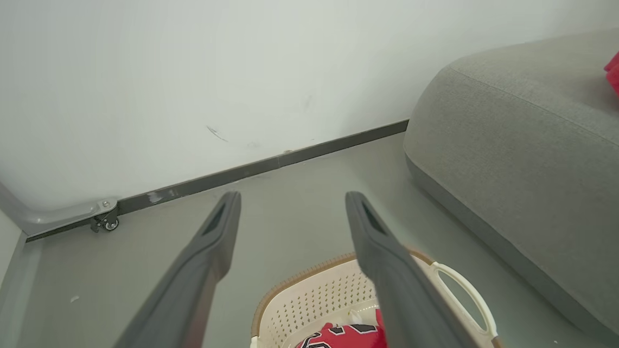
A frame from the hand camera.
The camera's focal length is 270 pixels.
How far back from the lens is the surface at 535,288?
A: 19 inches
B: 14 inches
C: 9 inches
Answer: A: 19 inches
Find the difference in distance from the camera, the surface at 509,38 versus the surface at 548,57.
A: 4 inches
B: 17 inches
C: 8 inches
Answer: B: 17 inches
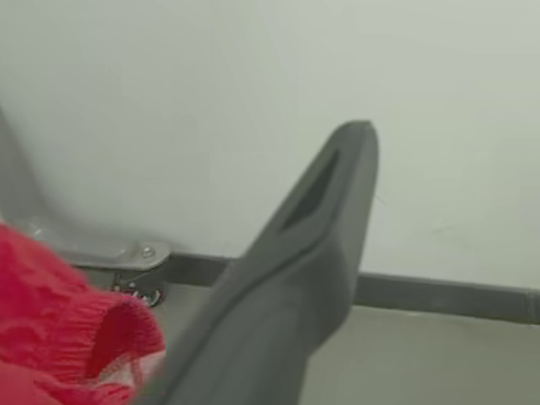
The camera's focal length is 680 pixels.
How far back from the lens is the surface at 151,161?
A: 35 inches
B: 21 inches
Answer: A: 35 inches
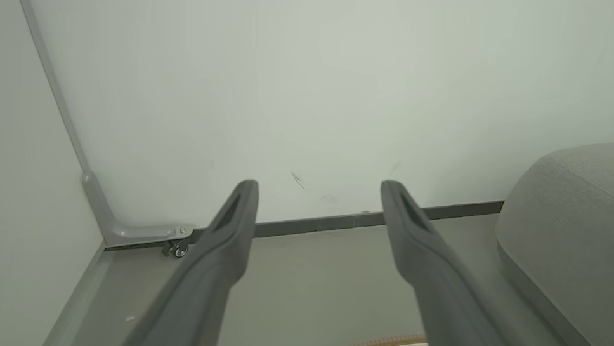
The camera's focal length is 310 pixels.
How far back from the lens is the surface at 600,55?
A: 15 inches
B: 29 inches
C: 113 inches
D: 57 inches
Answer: B: 29 inches
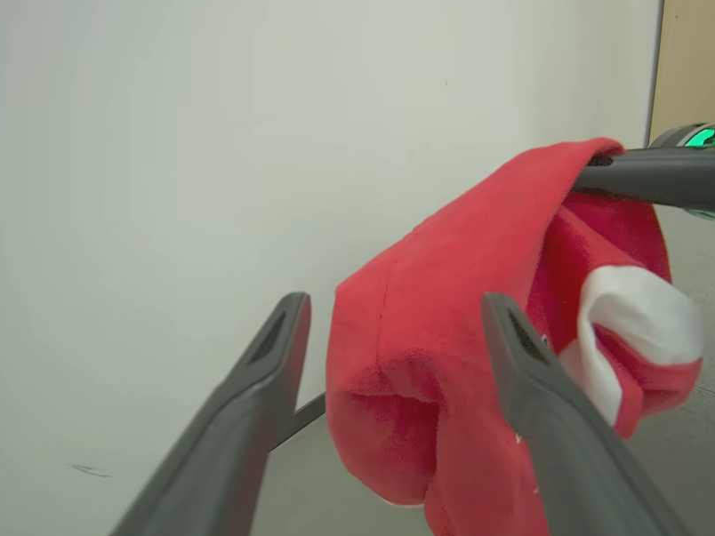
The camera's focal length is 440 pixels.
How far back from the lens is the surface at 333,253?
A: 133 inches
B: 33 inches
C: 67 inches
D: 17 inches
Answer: B: 33 inches
